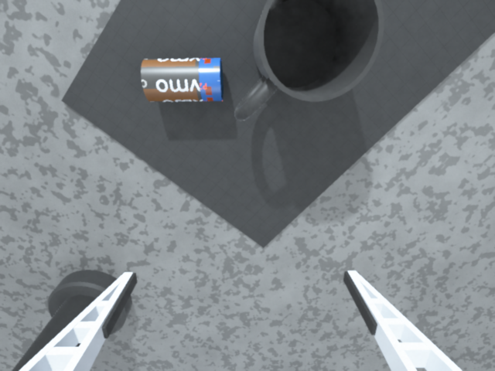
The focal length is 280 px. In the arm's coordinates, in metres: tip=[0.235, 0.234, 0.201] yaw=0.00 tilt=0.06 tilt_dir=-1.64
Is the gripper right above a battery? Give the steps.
Battery: at (182, 79)
Spot straight below the gripper: (241, 155)
Gap right in the picture ≈ -0.045 m
Gap up in the picture ≈ 0.071 m
Picture right, in the arm's axes = (cos(yaw), sin(yaw)) = (cos(0.00), sin(0.00)) = (1.000, 0.000)
Picture up, in the arm's axes = (-sin(yaw), cos(yaw)) = (0.000, 1.000)
Move = gap right · picture right + gap up · picture up = -0.045 · (1.000, 0.000) + 0.071 · (0.000, 1.000) = (-0.045, 0.071) m
New position = tip + move = (0.235, 0.234) + (-0.045, 0.071) = (0.190, 0.305) m
Distance to move = √((-0.045)² + 0.071²) = 0.084 m
Lined up (within 0.02 m)? 0.084 ≥ 0.02, so no
